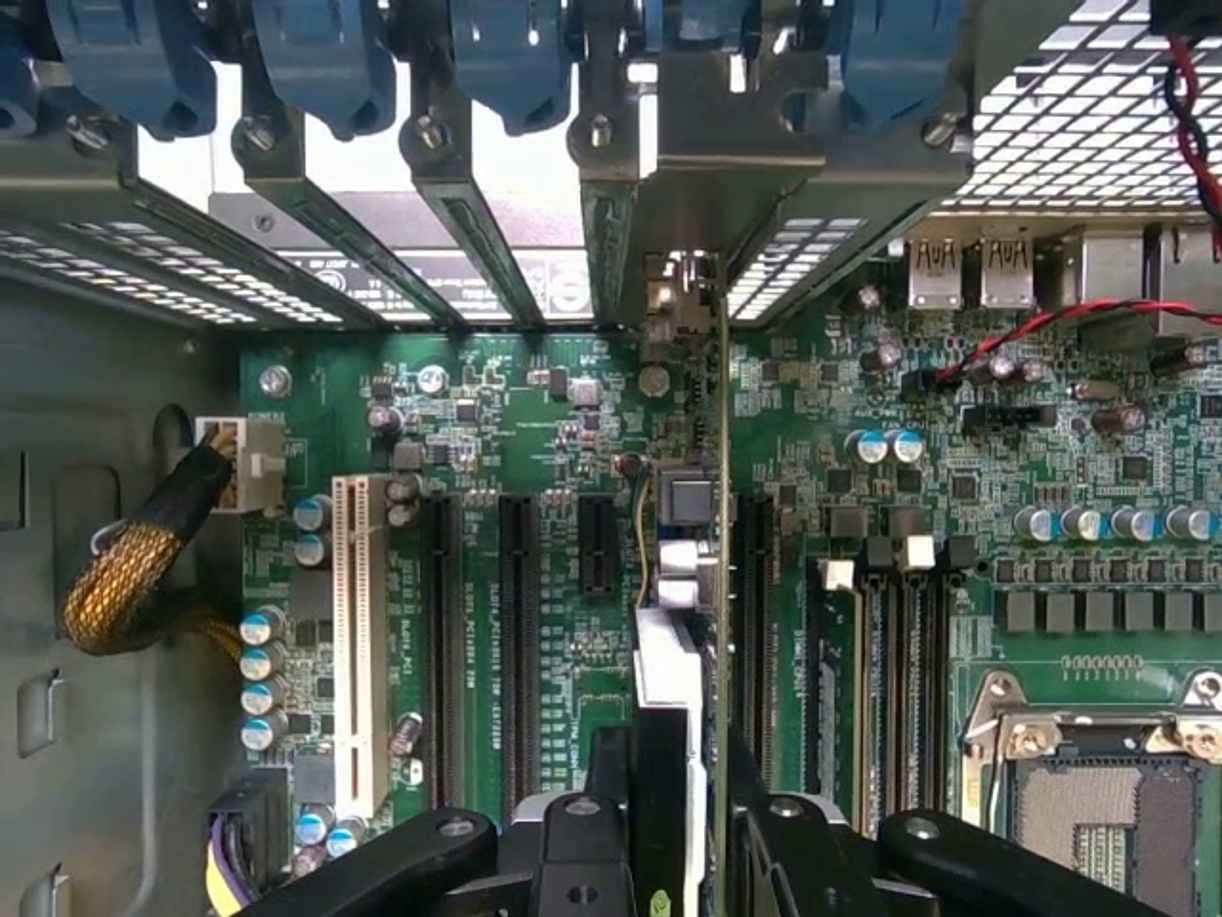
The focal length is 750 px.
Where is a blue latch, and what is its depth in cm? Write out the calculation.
Pixel: (325, 58)
Edge pixels: (270, 78), (387, 49)
Apparent span = sqrt((387 - 270)**2 + (78 - 49)**2) = 121 px
True span ~ 1.3 cm
Distance from the camera = focal length * true span / apparent span = 750 * 1.3 / 121 = 8.1 cm
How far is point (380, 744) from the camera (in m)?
0.194
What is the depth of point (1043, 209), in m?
0.163
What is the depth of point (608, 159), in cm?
9.0
